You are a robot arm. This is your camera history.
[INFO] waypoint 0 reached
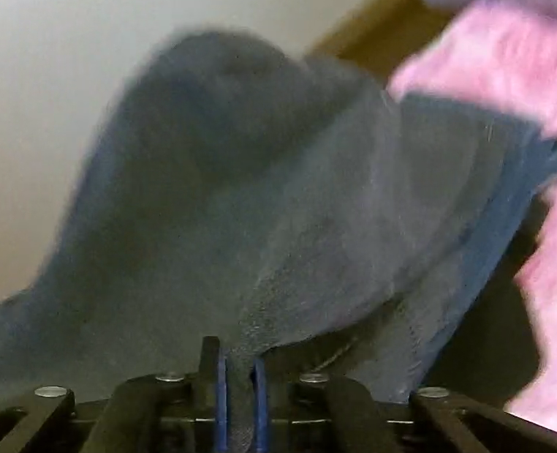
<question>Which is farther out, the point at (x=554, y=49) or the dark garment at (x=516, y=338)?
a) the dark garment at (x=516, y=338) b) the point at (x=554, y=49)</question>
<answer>b) the point at (x=554, y=49)</answer>
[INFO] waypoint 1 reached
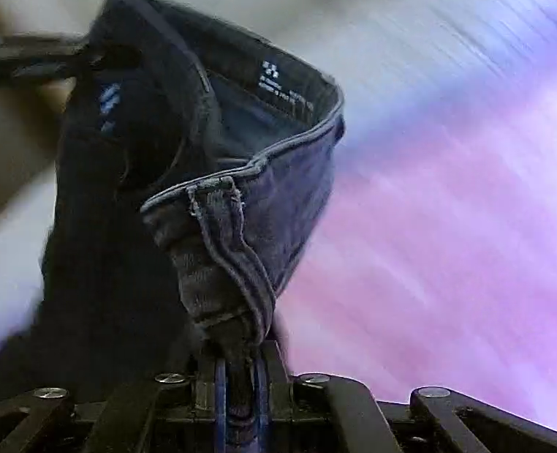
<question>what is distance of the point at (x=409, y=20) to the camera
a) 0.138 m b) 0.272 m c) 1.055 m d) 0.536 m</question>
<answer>c) 1.055 m</answer>
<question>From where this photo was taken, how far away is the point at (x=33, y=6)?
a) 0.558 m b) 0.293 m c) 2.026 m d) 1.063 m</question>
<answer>c) 2.026 m</answer>
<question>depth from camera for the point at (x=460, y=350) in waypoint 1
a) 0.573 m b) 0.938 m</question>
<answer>a) 0.573 m</answer>
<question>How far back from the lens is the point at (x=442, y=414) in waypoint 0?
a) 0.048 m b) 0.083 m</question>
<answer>b) 0.083 m</answer>
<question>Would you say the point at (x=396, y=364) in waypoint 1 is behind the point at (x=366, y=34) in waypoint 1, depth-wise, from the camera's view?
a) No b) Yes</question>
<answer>a) No</answer>
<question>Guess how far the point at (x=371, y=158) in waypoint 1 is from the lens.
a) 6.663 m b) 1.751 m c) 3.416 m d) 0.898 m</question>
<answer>d) 0.898 m</answer>
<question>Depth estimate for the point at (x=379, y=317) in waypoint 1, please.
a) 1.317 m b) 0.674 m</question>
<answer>b) 0.674 m</answer>
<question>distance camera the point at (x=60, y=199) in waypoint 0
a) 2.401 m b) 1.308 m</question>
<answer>b) 1.308 m</answer>
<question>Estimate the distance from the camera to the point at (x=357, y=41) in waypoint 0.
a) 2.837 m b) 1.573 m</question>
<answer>b) 1.573 m</answer>
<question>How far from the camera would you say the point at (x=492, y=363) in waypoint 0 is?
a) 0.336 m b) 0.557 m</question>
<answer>a) 0.336 m</answer>
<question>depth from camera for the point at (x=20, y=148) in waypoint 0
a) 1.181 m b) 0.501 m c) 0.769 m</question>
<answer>a) 1.181 m</answer>
